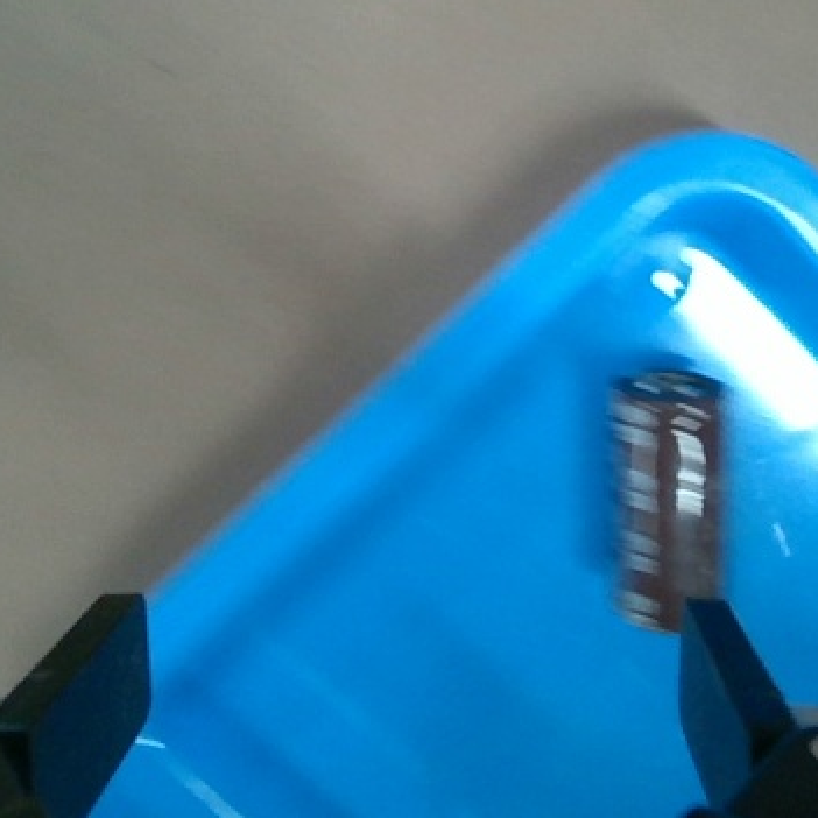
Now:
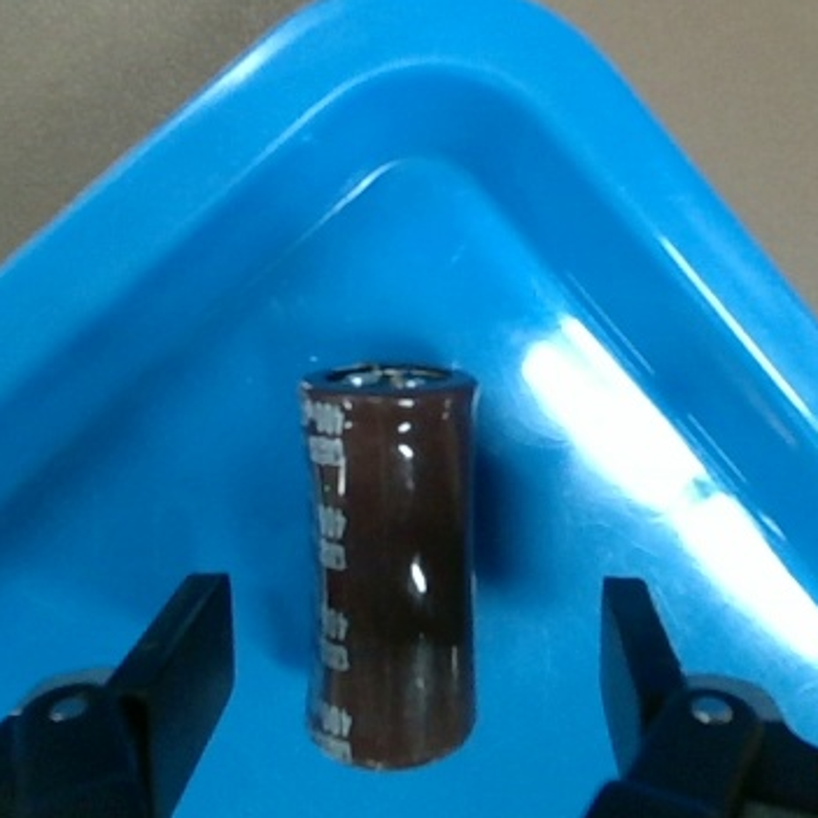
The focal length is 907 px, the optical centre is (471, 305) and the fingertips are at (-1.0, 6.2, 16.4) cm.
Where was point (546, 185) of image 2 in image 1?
[772, 251]
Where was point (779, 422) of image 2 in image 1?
out of view
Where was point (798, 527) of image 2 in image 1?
out of view
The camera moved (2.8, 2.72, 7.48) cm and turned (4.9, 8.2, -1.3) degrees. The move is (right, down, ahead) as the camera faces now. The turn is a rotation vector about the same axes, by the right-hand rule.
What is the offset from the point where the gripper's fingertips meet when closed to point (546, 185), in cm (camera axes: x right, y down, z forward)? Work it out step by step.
Same point in image 1: (772, 251)
Lens distortion: small
Corrected for the turn = (772, 251) rotated by (-4.9, -8.2, 1.3) degrees = (633, 334)
Parallax in y = 334 - 185 = 149 px
Pixels from centre = 334 - 305 = 29 px
Depth = (focal length * move down - pixels from centre * move ahead) / parallax = (907 * 2.72 - 29 * 7.48) / 149 = (2467.04 - 216.92) / 149 = 2250.12 / 149 = 15.1 cm
Right of the camera = (x - centre x) * depth / focal length = (546 - 471) * 15.1 / 907 = 1.2 cm
Down from the camera = (y - centre y) * depth / focal length = (185 - 305) * 15.1 / 907 = -2.0 cm
Offset = (right, down, depth) - fingertips = (1.2, -2.0, 15.1) - (-1.0, 6.2, 16.4) = (2.2, -8.2, -1.3) cm
Between the fingers? no
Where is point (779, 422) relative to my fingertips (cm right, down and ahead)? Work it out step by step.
Same point in image 1: out of view, so can't triangulate
Depth by eye ~ 14.7 cm
Right of the camera = (x - centre x) * depth / focal length = (779 - 471) * 14.7 / 907 = 5.0 cm
Down from the camera = (y - centre y) * depth / focal length = (422 - 305) * 14.7 / 907 = 1.9 cm
Offset = (right, down, depth) - fingertips = (5.0, 1.9, 14.7) - (-1.0, 6.2, 16.4) = (6.0, -4.3, -1.7) cm
Between the fingers? no
